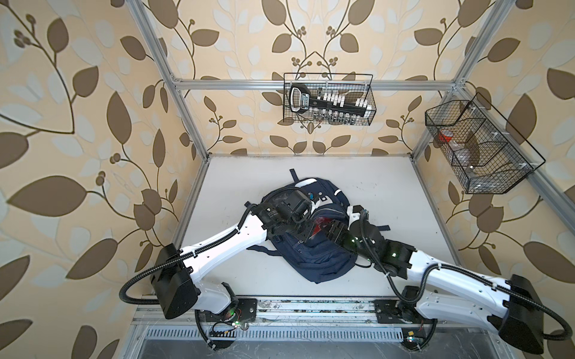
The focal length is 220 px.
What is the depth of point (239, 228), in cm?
49.9
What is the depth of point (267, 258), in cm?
87.0
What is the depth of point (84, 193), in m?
0.575
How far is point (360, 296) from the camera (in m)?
0.781
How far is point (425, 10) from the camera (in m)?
0.752
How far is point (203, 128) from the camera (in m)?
1.141
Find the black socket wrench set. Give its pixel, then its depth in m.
(319, 104), 0.865 m
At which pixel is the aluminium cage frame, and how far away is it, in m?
(560, 207), 0.545 m
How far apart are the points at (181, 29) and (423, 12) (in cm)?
85.4
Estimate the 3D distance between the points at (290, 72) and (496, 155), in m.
0.790
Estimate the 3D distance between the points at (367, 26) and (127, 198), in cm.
100.7
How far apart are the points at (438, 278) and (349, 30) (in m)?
0.822
